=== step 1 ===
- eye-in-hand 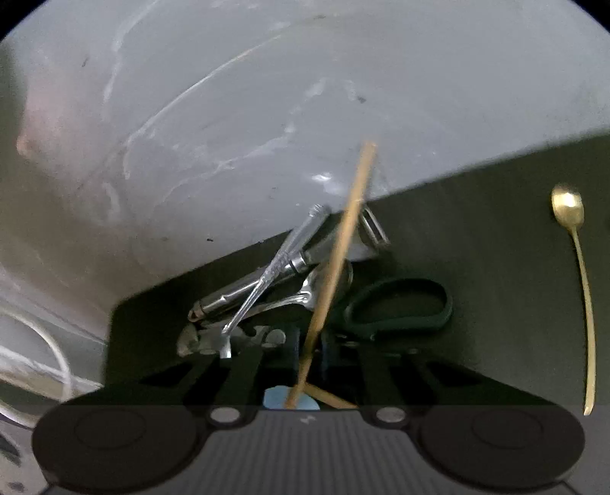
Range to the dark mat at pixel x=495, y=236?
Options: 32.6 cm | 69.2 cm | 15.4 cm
15.4 cm
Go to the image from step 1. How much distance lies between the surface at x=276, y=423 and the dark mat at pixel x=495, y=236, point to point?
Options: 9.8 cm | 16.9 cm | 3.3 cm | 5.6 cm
16.9 cm
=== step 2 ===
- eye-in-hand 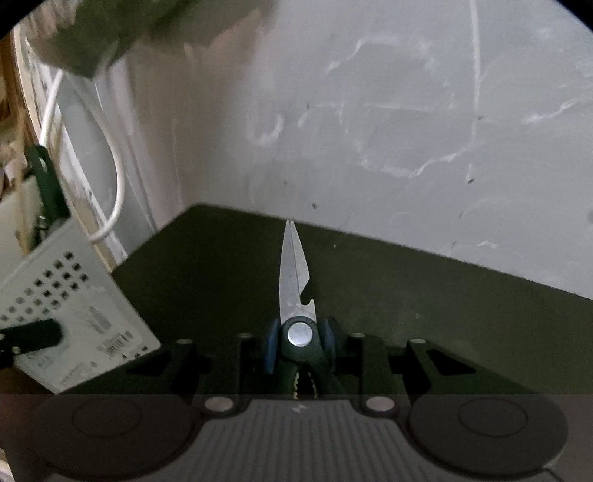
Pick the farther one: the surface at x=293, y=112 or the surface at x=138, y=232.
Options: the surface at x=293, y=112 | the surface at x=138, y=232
the surface at x=138, y=232
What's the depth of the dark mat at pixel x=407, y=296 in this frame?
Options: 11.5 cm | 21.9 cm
21.9 cm
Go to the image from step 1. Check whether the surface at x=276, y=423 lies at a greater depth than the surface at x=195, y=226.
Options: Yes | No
No
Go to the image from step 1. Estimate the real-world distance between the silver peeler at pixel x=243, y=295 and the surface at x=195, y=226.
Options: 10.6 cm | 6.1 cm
6.1 cm
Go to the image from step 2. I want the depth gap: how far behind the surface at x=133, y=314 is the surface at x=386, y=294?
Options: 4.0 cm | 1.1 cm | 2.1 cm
4.0 cm
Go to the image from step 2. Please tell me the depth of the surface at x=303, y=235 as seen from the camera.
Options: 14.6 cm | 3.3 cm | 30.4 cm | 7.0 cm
30.4 cm
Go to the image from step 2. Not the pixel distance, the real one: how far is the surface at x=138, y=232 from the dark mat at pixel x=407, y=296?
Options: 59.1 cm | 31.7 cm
59.1 cm
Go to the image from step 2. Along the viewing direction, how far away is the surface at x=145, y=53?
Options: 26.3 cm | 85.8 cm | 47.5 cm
26.3 cm
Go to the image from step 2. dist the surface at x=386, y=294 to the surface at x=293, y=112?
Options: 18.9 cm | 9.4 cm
18.9 cm
